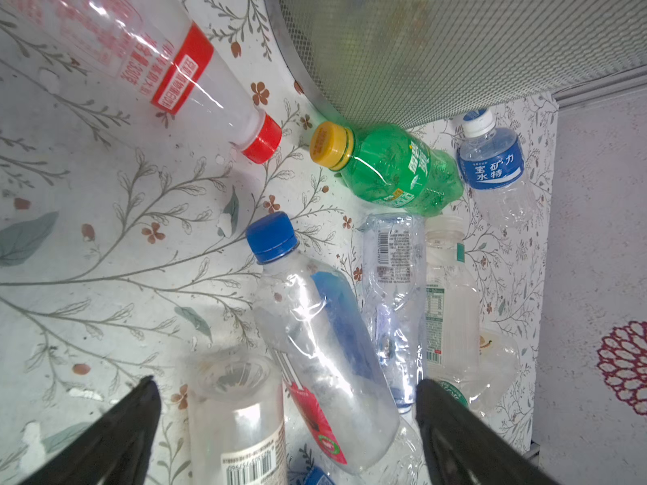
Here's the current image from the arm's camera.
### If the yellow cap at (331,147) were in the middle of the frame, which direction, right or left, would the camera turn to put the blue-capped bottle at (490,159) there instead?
right

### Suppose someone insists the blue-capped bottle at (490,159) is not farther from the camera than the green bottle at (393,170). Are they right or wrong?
wrong

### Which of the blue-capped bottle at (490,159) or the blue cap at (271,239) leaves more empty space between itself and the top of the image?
the blue cap

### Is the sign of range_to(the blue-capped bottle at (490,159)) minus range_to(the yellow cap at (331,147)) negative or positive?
positive

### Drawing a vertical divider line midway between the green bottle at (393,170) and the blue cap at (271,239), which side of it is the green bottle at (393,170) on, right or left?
right

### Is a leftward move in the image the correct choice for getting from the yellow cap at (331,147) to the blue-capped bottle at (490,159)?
no

